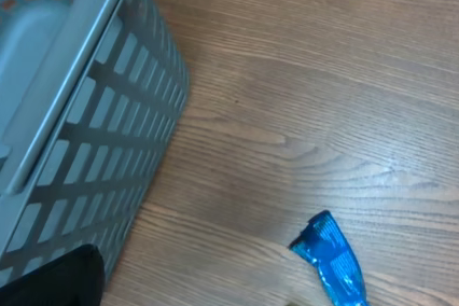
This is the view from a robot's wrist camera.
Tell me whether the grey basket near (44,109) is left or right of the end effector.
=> left
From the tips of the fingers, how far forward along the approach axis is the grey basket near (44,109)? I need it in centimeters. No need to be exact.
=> approx. 7 cm
